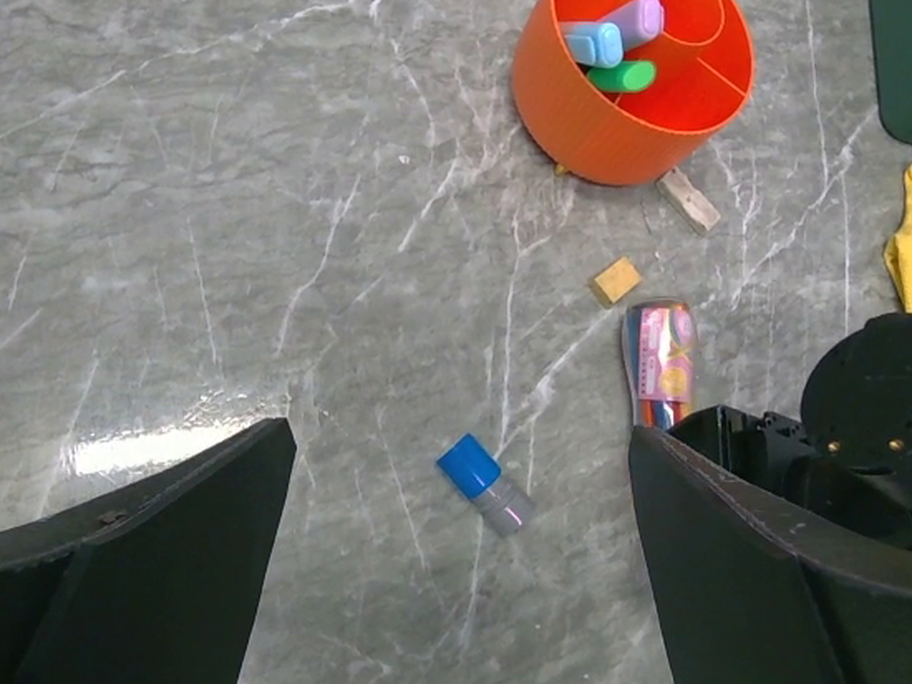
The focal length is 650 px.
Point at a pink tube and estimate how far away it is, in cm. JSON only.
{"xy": [662, 356], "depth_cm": 42.5}
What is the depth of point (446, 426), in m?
0.406
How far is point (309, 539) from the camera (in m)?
0.366
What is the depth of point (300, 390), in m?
0.382
